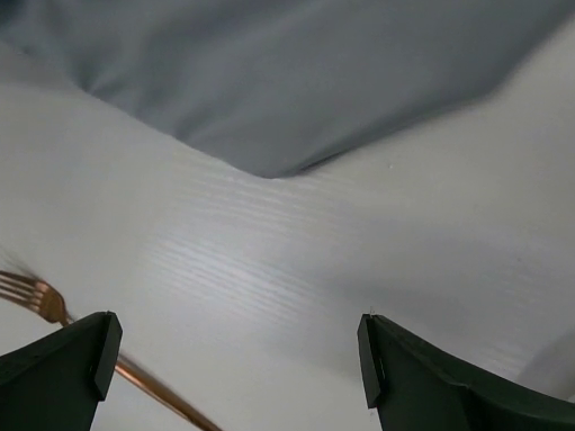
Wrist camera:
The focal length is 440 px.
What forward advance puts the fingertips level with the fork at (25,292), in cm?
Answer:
about 10.2 centimetres
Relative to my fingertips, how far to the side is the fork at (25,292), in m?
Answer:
0.155 metres left
